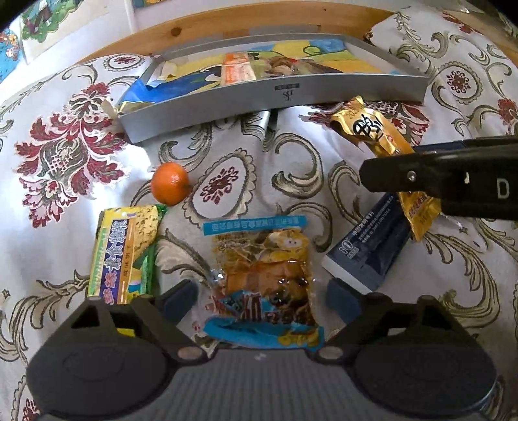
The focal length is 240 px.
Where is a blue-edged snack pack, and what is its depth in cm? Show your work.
Position in the image: (263, 285)
Edge pixels: (214, 283), (311, 282)
Span in the image = sqrt((311 - 214)^2 + (283 - 282)^2) = 97 px
Physical span ≈ 5.9 cm
Distance from the camera = focal length * physical span / span in the image = 240 * 5.9 / 97 = 14.6 cm
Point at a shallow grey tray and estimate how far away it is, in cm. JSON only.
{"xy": [401, 82], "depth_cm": 19.6}
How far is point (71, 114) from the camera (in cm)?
19.8
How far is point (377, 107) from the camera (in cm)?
20.8
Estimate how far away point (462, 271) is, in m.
0.13
